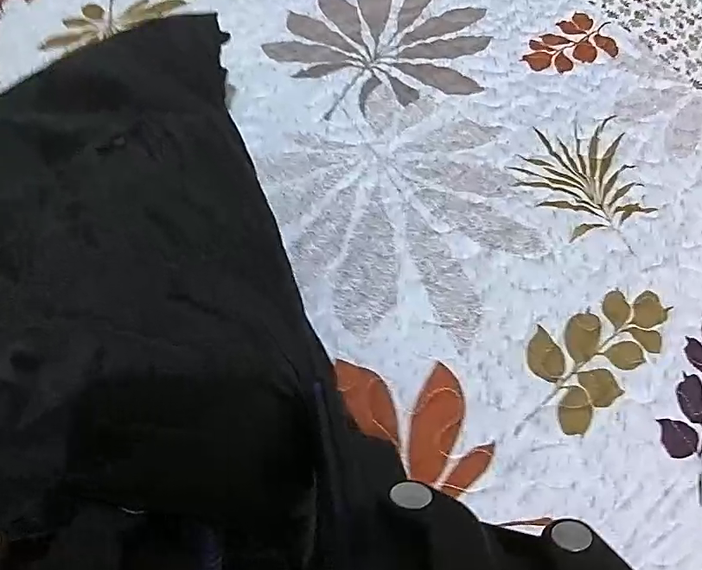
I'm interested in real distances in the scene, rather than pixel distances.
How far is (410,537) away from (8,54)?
1.593 ft

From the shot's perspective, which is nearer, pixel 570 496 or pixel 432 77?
pixel 570 496

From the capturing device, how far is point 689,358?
0.852 ft

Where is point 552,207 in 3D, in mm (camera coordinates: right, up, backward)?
(123, 45, -304)

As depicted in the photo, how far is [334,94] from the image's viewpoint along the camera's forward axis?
0.352 meters

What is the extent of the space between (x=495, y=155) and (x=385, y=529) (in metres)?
0.292

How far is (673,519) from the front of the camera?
8.70 inches

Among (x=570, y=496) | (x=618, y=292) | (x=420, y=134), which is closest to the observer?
(x=570, y=496)

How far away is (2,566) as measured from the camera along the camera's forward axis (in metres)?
0.054

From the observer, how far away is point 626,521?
22.3cm

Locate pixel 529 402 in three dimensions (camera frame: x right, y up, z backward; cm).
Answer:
(9.0, -5.8, -25.1)

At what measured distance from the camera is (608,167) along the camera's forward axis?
32.1 cm

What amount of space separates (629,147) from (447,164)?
0.141 metres

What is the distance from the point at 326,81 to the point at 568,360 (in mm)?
245

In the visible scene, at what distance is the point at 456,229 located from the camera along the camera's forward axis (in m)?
0.298

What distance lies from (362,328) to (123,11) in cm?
34.6

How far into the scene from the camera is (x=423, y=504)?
0.077 m

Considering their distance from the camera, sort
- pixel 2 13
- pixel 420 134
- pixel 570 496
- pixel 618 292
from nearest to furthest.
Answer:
pixel 570 496 < pixel 618 292 < pixel 420 134 < pixel 2 13

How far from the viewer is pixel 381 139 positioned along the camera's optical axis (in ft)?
1.092

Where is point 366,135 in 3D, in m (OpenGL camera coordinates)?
(0.012, 0.096, -0.335)

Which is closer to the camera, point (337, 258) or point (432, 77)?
point (337, 258)

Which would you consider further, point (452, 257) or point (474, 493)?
point (452, 257)

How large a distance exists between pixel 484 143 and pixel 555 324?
5.09 inches
